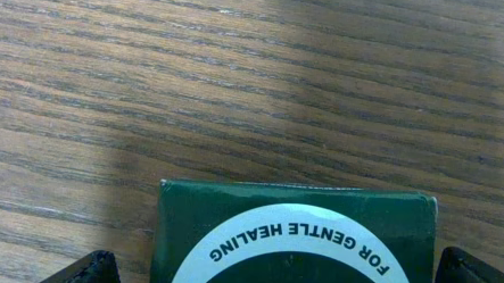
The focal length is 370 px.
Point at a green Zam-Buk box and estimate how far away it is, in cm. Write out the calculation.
Location: (292, 263)
Edge pixels: (152, 260), (431, 272)
Apparent size = sqrt((431 - 152)^2 + (272 - 260)^2) = 279 px
True size: about 6.2 cm
Distance from the camera = focal length * true size / apparent size = 370 * 6.2 / 279 = 8.2 cm
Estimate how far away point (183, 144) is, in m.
0.11
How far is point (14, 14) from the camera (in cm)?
11.8
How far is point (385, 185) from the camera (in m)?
0.11
